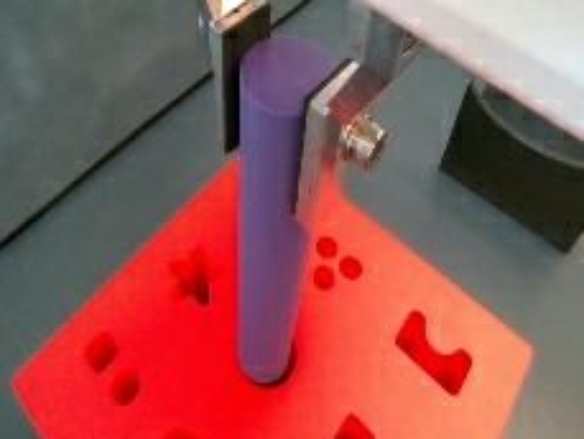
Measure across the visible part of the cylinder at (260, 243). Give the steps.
Physical span: about 14.7 cm
Edge pixels: (242, 369), (292, 38)
Apparent span = sqrt((292 - 242)^2 + (369 - 38)^2) = 335 px
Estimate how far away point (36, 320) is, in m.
0.319
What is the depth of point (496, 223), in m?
0.356
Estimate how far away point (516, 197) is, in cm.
34.7
